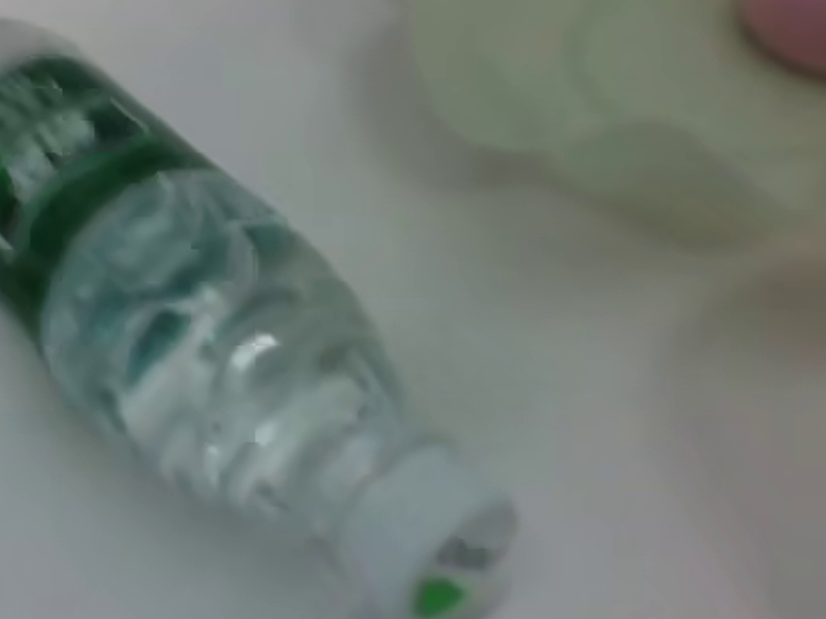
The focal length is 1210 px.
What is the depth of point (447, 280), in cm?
29.4
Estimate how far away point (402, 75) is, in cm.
34.1
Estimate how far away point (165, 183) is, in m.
0.253
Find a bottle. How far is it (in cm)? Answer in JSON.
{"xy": [195, 328], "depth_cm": 23.3}
